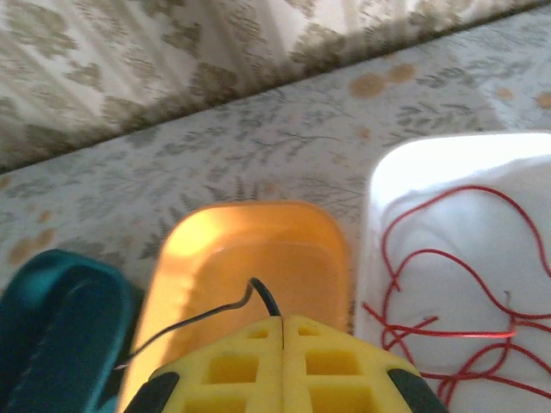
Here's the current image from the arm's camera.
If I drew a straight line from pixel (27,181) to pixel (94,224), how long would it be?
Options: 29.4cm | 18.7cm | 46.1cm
18.7cm
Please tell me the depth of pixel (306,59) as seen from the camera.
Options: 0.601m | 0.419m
0.419m
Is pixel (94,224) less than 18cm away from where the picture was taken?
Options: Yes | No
No
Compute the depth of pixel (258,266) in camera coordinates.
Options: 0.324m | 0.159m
0.324m
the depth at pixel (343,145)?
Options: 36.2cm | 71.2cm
36.2cm
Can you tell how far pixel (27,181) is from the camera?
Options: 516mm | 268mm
516mm
